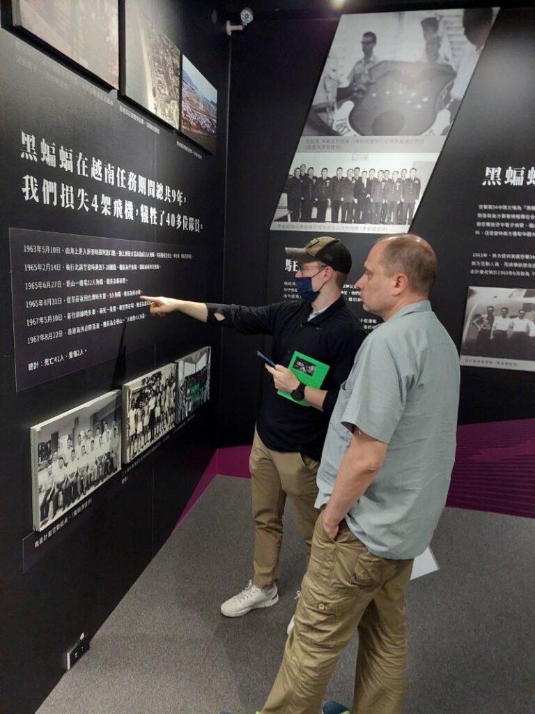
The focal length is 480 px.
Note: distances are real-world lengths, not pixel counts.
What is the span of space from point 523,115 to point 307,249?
1.87 metres

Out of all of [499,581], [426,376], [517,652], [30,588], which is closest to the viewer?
[426,376]

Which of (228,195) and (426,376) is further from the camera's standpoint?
(228,195)

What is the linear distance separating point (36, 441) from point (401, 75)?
277cm

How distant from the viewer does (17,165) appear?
1.32 m

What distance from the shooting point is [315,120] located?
9.75ft

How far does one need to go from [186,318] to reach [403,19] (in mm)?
2119

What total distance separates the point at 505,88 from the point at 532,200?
25.8 inches

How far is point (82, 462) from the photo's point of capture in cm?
171

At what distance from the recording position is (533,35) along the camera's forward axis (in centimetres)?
268

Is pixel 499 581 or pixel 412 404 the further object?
pixel 499 581

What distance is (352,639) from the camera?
2031 millimetres

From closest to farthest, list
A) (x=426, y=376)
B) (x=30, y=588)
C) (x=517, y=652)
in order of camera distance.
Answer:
(x=426, y=376)
(x=30, y=588)
(x=517, y=652)

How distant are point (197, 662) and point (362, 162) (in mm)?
2750

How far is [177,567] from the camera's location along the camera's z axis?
243 cm

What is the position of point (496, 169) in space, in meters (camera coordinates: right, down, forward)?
(1.36, -1.11, 2.86)

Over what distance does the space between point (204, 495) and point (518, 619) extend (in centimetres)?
189

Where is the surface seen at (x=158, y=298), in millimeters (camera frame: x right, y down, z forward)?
(-478, -258, 2102)

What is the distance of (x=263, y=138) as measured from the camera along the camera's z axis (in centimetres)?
307

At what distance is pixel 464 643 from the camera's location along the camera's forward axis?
205 centimetres

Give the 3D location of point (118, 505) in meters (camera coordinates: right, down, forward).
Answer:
(-0.64, 0.63, 2.05)

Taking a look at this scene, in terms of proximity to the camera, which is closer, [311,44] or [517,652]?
[517,652]

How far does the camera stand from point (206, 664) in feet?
6.11
